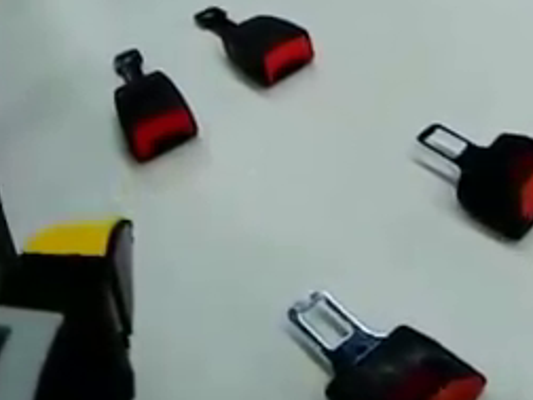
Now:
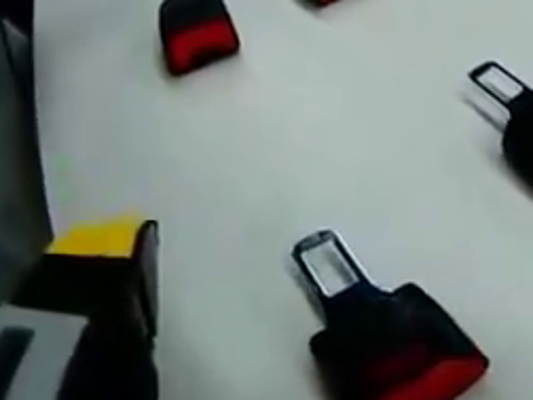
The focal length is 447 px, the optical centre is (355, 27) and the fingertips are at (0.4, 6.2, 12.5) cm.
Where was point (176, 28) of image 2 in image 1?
[136, 117]
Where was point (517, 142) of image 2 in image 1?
[469, 192]
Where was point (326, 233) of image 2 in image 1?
[316, 295]
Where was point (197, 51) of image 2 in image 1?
[159, 138]
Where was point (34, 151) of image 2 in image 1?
[1, 238]
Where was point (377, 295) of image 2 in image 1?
[373, 341]
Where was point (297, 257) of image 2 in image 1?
[293, 319]
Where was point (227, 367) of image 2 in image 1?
out of view
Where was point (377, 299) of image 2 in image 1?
[374, 344]
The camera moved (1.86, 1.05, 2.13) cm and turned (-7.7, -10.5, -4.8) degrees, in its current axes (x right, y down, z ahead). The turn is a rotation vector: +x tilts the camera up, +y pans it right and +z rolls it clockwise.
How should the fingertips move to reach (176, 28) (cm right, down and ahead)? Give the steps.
Same point in image 1: (136, 117)
Lens distortion: too large to triangulate
Depth ≈ 26.9 cm
Right of the camera ≈ -11.4 cm
Down from the camera ≈ 0.1 cm
Offset = (right, down, depth) − fingertips = (-11.4, 0.1, 26.9) − (0.4, 6.2, 12.5) = (-11.8, -6.1, 14.4) cm
Between the fingers? no
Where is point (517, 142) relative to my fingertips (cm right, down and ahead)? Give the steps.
Same point in image 1: (469, 192)
Lens distortion: too large to triangulate
Depth ≈ 19.0 cm
Right of the camera ≈ 7.4 cm
Down from the camera ≈ 5.3 cm
Offset = (right, down, depth) − fingertips = (7.4, 5.3, 19.0) − (0.4, 6.2, 12.5) = (7.0, -0.9, 6.5) cm
Between the fingers? no
